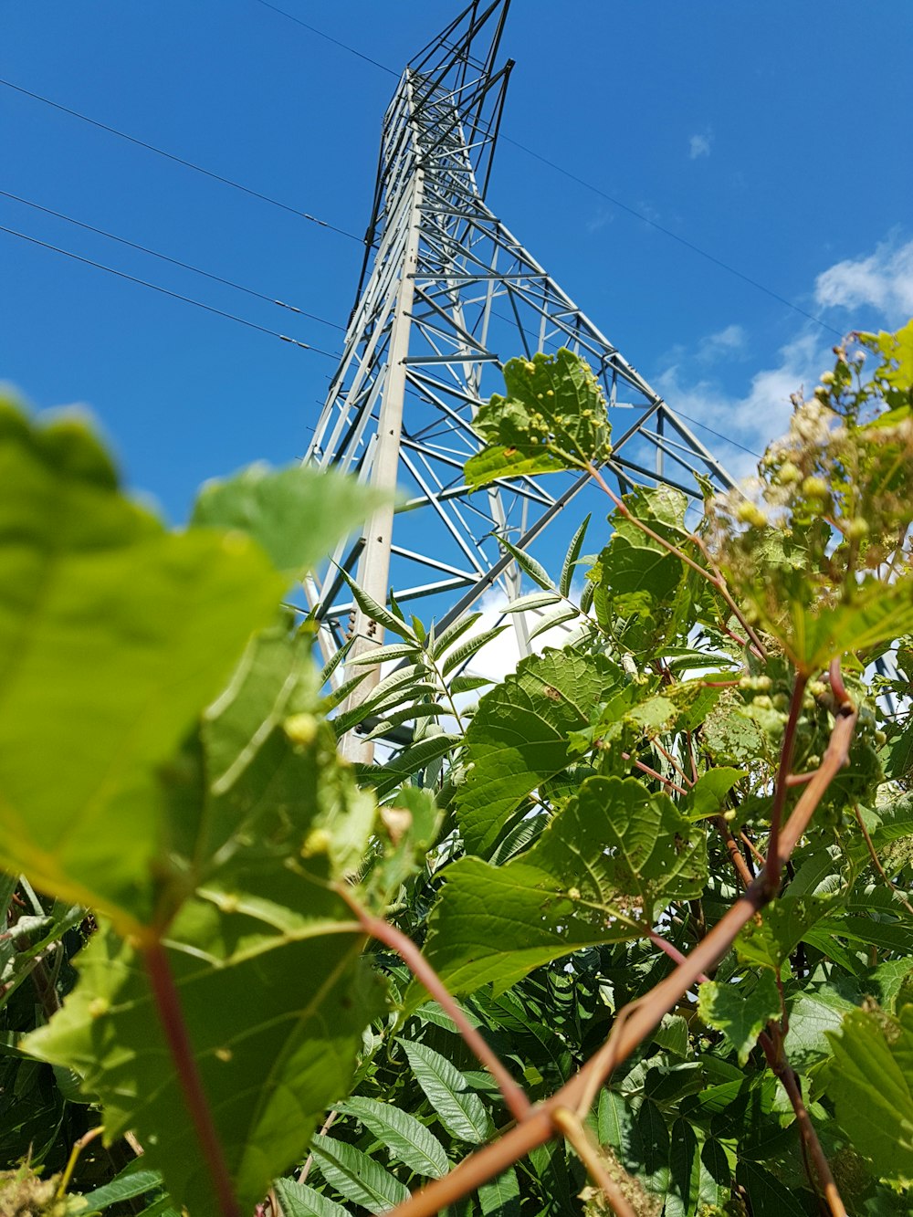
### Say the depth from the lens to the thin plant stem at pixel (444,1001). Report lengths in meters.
0.188

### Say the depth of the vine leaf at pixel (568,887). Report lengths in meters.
0.280

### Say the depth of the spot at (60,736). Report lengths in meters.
0.148

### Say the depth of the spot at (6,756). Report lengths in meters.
0.147

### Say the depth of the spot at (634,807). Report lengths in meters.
0.280

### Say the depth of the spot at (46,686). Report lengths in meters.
0.145

